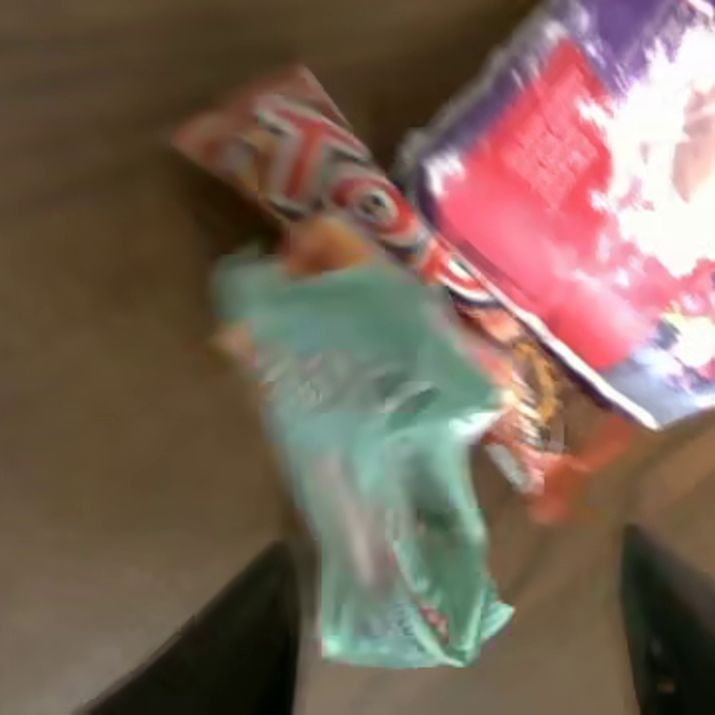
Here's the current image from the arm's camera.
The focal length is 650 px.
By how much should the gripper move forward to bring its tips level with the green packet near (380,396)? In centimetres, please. 8.2
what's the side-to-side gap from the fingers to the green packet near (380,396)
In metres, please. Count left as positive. 0.017
